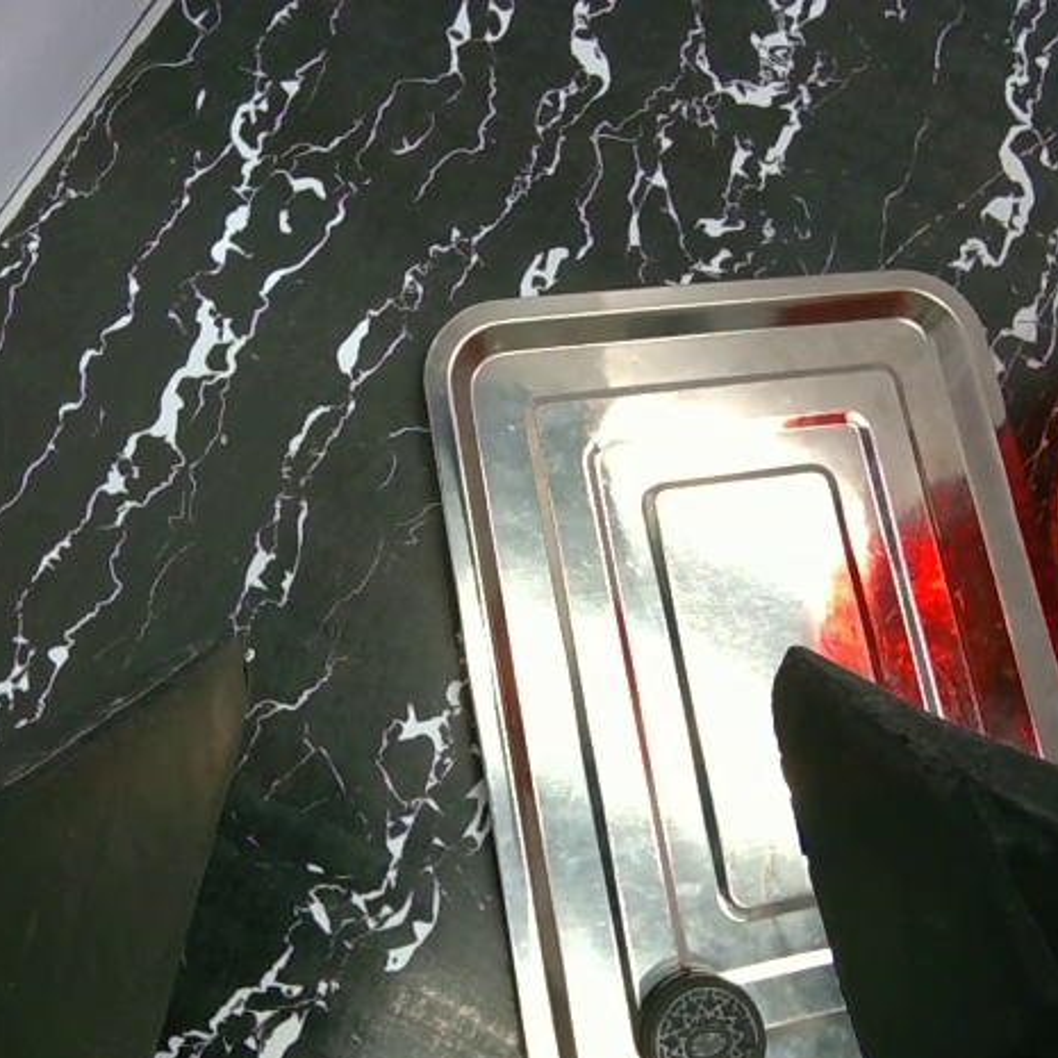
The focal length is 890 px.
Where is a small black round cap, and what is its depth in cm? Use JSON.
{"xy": [701, 1029], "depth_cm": 32.1}
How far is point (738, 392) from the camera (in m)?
0.39
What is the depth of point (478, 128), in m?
0.40
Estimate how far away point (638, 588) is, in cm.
36.7
